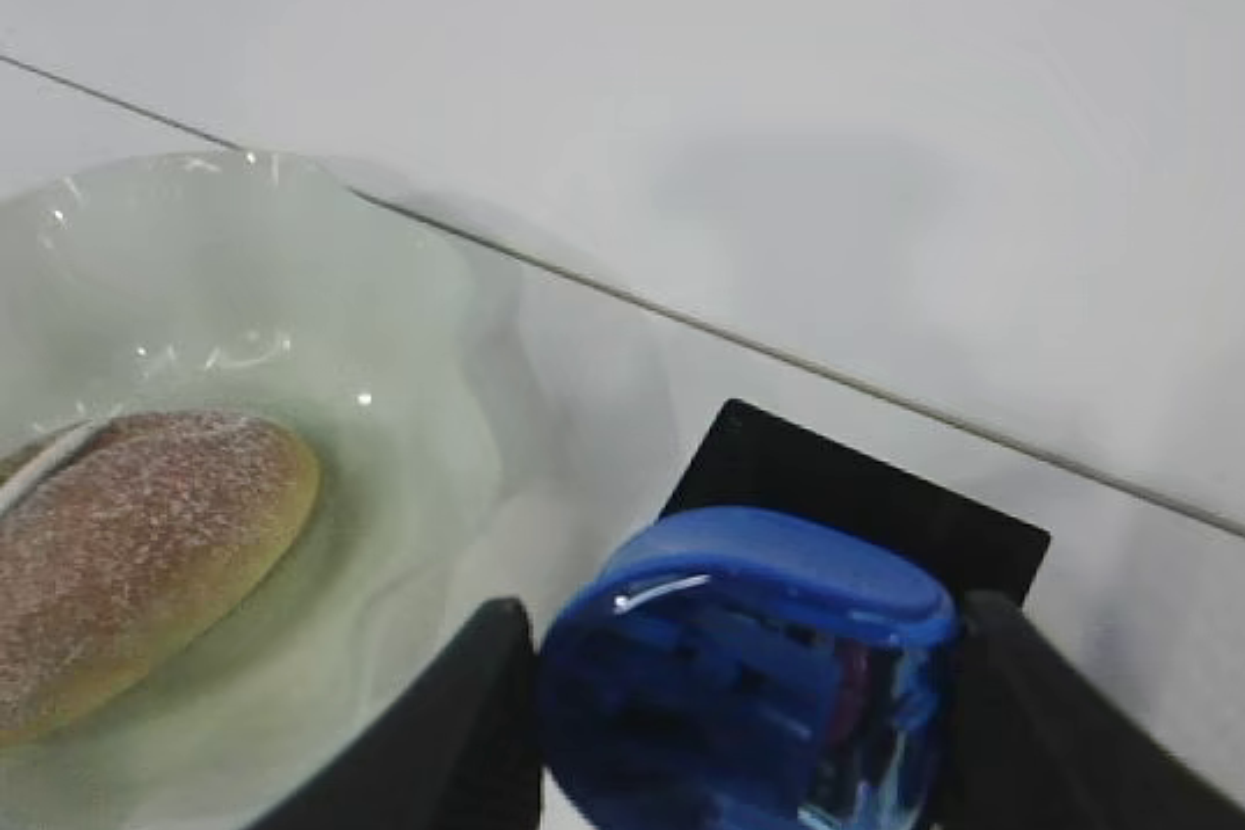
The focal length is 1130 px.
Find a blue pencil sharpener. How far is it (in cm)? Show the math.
Pixel: (738, 694)
Opposite edges: (553, 631), (933, 773)
Size in pixels = sqrt((933 - 553)^2 + (773 - 631)^2) = 406 px
Physical size: about 4.0 cm
Distance from the camera = focal length * physical size / size in pixels = 1130 * 4.0 / 406 = 11.1 cm
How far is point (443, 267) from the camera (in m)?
0.34
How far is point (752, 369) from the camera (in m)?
0.36
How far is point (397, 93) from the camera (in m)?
0.43
